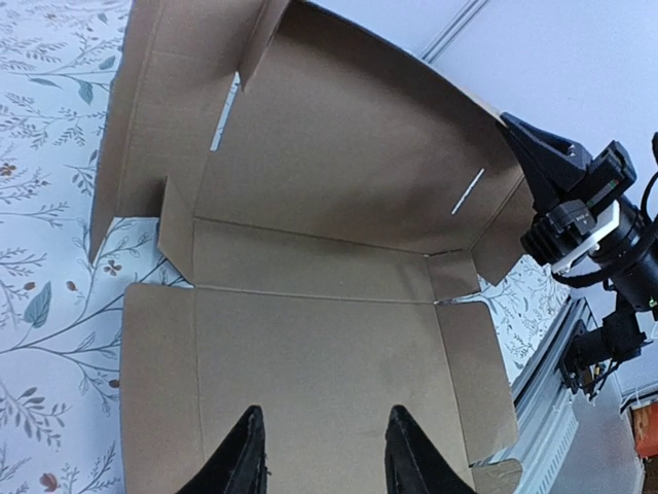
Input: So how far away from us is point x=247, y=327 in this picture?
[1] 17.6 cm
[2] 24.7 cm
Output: [2]
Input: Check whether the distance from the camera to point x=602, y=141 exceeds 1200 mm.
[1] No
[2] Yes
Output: [1]
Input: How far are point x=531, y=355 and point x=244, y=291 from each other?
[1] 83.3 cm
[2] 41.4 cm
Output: [2]
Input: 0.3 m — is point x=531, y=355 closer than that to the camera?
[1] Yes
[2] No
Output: [2]
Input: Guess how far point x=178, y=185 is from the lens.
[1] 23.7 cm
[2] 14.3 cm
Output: [1]
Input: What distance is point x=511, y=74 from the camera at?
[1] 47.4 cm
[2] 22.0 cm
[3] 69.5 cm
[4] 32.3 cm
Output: [3]
